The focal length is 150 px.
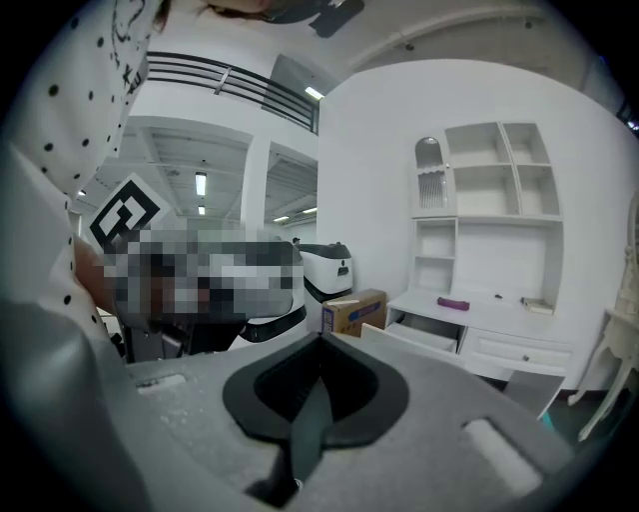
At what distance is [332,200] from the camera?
1.808 meters

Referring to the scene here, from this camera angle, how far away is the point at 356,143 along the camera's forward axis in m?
1.474

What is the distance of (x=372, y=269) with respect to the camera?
1.420m

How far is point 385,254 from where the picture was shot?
1315mm

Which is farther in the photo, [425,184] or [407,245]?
[407,245]

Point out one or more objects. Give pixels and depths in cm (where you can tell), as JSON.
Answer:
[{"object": "table", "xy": [490, 250]}, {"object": "open drawer", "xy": [419, 338], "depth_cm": 62.4}]

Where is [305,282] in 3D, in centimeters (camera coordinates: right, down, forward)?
(-13.2, 20.2, 121.5)

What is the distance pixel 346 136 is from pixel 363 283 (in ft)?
5.843

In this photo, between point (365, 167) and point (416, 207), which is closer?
point (416, 207)

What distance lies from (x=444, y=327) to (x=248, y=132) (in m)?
2.644

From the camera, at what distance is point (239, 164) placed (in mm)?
2286

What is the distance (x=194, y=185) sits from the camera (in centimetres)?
272.7

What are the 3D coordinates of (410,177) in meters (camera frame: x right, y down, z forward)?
(0.625, -0.560, 0.888)

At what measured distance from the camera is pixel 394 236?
1243mm

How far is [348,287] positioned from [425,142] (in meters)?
1.330

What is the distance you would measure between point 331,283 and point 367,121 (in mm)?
1818

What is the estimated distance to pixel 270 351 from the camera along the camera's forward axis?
0.075 meters

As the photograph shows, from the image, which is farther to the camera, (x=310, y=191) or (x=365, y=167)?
(x=310, y=191)
